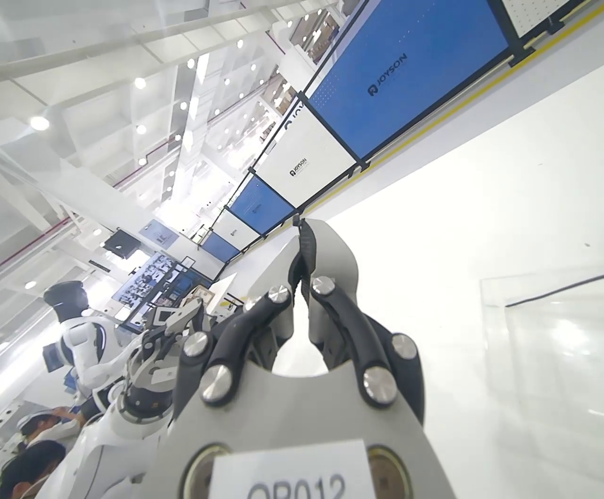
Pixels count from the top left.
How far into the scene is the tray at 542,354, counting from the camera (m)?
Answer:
0.17
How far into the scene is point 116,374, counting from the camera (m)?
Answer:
1.21
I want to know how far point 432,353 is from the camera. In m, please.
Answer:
0.23
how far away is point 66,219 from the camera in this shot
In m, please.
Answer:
5.02
